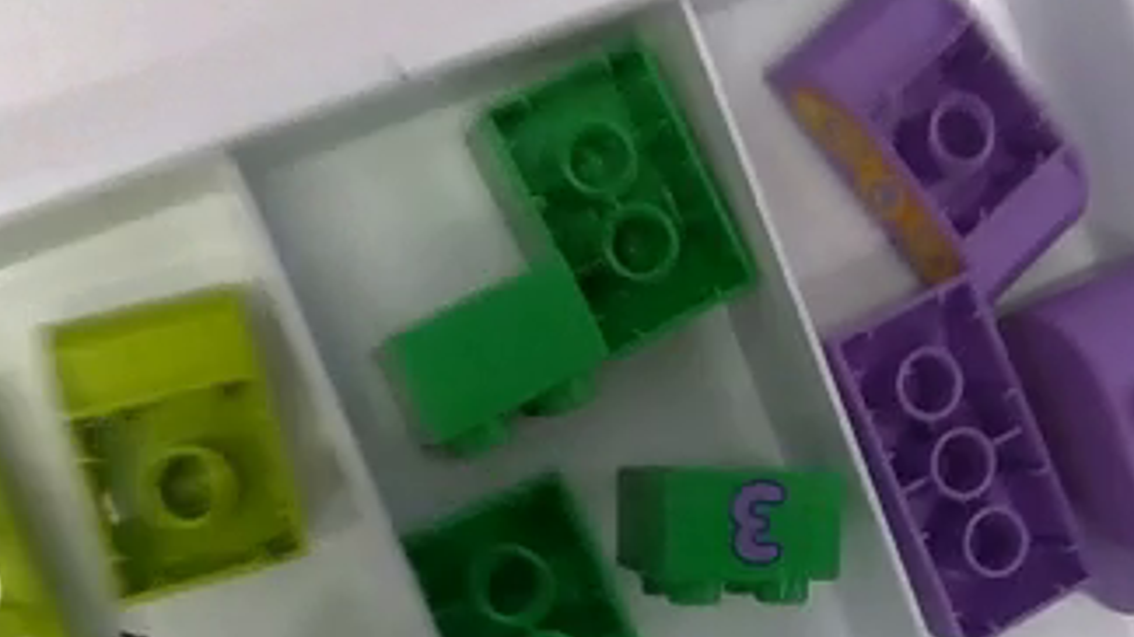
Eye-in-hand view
If the photo were flipped upside down, which of the purple brick seen at (946, 439) or the green brick seen at (526, 614) would end up nearer the bottom edge?
The purple brick

If I poke the right side of the purple brick seen at (946, 439), as seen in the image, does it move closer to the green brick seen at (526, 614)?
Yes

Suppose the green brick seen at (526, 614) and the purple brick seen at (946, 439) swapped spots. In the image, which side of the purple brick seen at (946, 439) would the green brick seen at (526, 614) then be on: left or right?
Right

